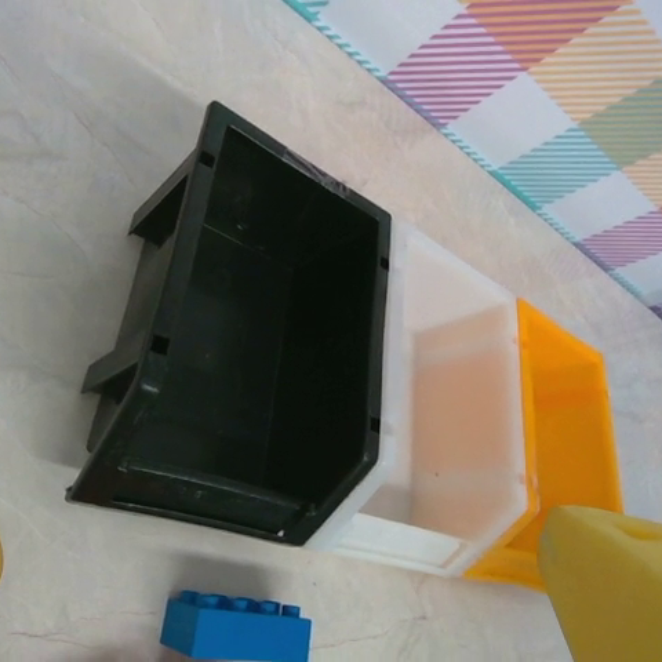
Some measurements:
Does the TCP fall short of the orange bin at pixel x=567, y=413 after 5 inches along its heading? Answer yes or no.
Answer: yes
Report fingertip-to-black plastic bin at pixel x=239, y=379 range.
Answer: 8.5 inches
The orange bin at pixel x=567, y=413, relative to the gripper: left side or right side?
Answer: right
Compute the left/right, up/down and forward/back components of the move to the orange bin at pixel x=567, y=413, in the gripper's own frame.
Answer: right 9.4 inches, down 6.7 inches, forward 11.2 inches
